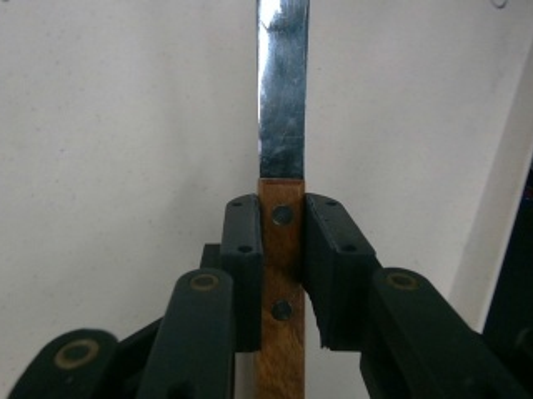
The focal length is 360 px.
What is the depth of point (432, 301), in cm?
6.2
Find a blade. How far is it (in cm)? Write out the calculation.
Location: (282, 29)
Edges: (259, 89), (305, 89)
Span in the image = 305 − 259 = 46 px
Real span ≈ 1.2 cm
Depth = focal length × real span / span in the image = 360 × 1.2 / 46 = 9.4 cm
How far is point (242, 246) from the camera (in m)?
0.075
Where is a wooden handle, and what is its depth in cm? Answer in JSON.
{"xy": [278, 361], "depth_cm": 9.4}
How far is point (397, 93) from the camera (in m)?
0.170
